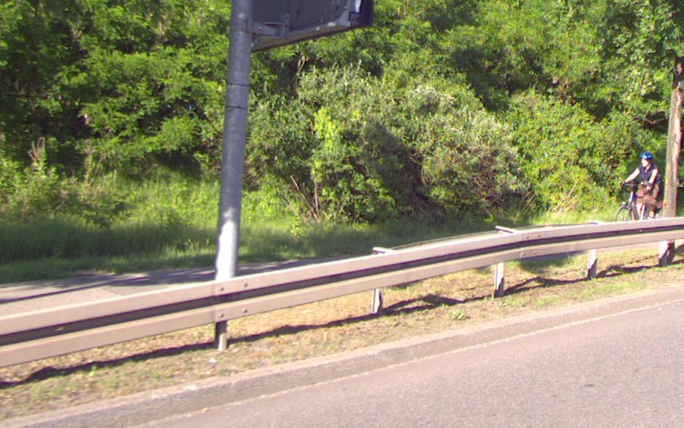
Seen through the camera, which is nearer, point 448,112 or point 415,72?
point 448,112

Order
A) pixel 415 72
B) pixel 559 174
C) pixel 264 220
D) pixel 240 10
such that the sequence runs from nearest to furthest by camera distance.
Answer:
pixel 240 10
pixel 264 220
pixel 415 72
pixel 559 174

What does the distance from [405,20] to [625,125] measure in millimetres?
7946

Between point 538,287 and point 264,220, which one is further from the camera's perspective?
point 264,220

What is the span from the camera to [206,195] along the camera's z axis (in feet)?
52.6

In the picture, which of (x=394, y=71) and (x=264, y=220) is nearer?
(x=264, y=220)

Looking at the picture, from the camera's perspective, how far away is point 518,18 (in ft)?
77.5

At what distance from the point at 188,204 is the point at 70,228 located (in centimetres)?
479

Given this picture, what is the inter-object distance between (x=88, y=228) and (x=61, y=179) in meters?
4.19

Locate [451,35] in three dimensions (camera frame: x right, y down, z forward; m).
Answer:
(2.69, -4.21, 19.40)

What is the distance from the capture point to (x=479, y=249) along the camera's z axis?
8220 millimetres

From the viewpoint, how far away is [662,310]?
349 inches

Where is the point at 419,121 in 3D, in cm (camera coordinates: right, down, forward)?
(159, -182, 1631)

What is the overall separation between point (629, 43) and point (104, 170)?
1001 cm

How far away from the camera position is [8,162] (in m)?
14.2

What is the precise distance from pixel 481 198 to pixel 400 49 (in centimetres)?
382

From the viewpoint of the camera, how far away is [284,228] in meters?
14.1

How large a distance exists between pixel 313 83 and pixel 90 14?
434 centimetres

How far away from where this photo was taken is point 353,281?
275 inches

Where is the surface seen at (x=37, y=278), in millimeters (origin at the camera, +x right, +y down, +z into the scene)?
(-3465, 699, 9107)

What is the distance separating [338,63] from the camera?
1683 centimetres

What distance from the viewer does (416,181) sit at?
1710cm

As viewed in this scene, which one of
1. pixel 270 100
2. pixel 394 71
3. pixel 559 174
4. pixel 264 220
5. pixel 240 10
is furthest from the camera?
pixel 559 174
